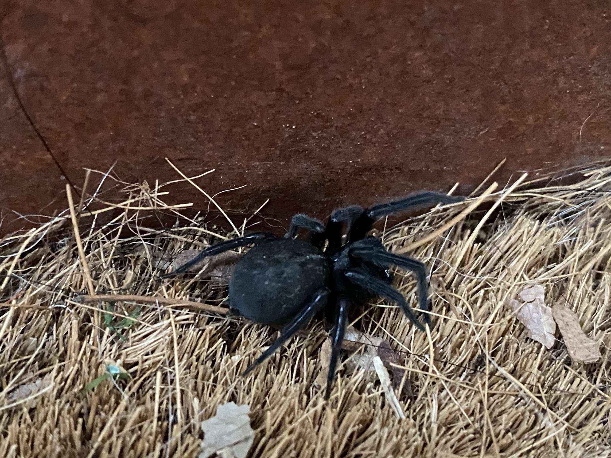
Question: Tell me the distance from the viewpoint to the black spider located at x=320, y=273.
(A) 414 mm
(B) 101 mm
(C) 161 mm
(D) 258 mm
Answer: B

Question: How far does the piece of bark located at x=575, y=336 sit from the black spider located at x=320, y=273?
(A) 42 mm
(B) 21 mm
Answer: A

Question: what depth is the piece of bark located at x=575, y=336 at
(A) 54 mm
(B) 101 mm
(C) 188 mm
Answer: B

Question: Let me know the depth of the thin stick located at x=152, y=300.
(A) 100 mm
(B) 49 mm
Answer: A

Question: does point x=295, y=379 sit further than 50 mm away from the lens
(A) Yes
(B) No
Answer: A

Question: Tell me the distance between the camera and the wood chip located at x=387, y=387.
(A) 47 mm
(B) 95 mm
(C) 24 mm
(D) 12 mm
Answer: B

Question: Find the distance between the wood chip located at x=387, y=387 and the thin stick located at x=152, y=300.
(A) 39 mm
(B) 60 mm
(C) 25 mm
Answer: A

